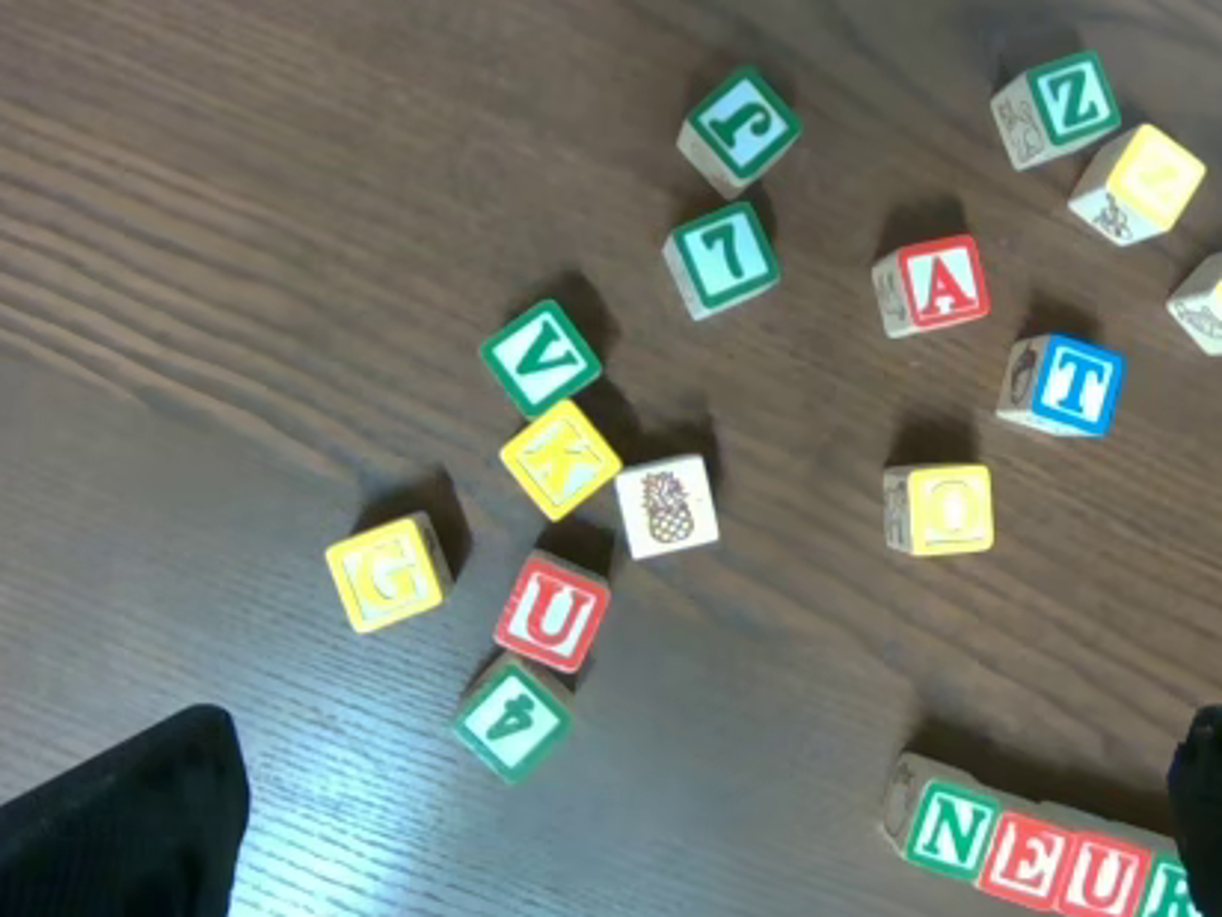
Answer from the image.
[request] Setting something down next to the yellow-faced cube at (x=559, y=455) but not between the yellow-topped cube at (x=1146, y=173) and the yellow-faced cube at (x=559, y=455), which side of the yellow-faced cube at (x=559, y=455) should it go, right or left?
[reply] Left
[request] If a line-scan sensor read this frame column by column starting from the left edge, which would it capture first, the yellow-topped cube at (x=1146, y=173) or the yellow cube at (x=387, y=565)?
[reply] The yellow cube
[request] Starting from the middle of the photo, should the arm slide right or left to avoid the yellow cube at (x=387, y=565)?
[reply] Right
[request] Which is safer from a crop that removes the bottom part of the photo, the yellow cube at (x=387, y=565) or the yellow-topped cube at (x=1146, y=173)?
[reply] The yellow-topped cube
